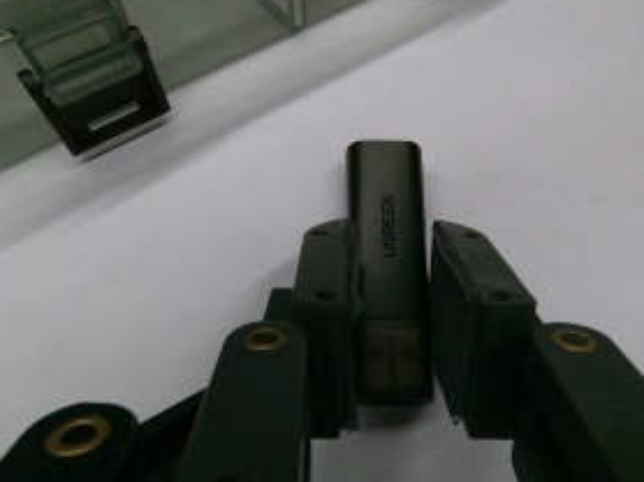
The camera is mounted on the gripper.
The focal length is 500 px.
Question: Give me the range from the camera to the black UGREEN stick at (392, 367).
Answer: 9.1cm

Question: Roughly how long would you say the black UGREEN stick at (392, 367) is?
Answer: 5.5cm

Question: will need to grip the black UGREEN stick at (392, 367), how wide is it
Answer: 1.3cm

